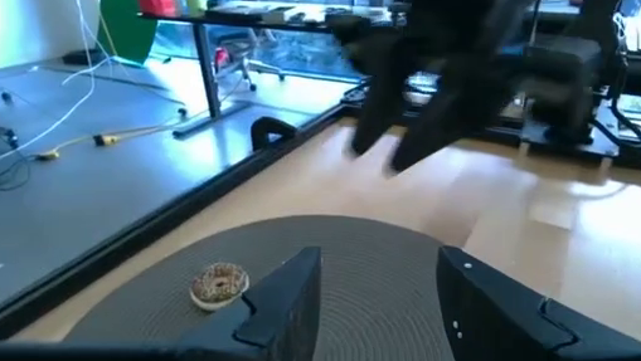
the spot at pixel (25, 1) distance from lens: 5079 millimetres
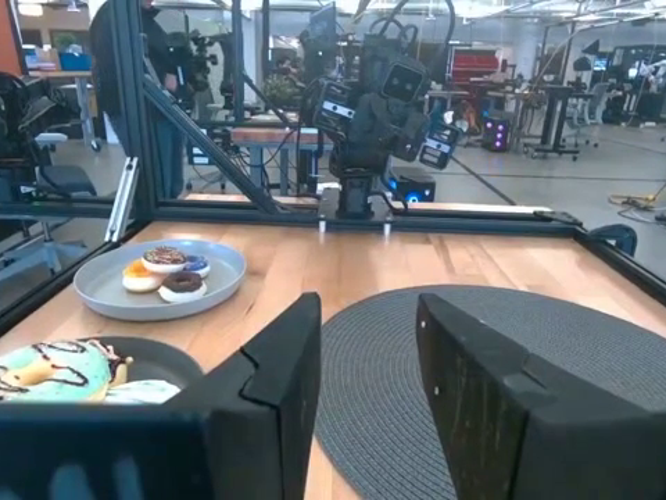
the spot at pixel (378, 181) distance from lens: 750 millimetres
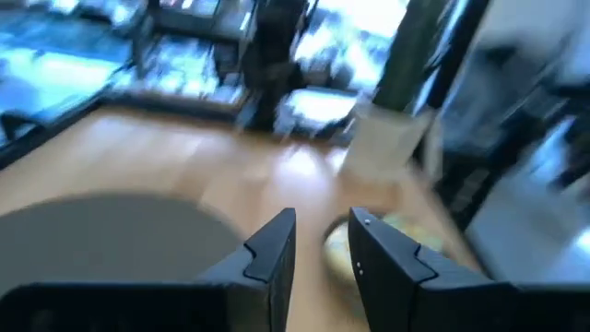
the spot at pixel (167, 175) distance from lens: 503 millimetres
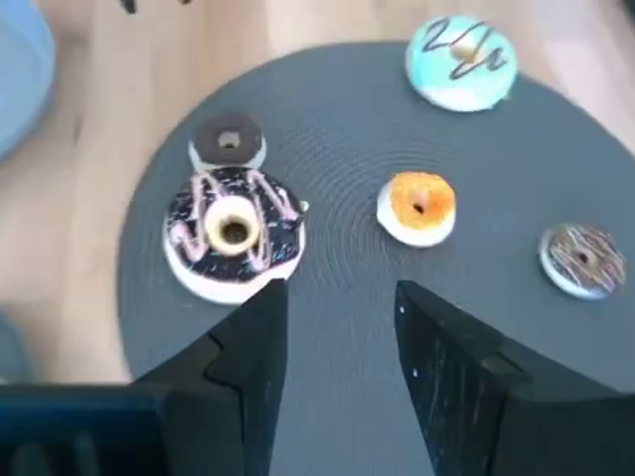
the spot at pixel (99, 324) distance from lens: 239 millimetres
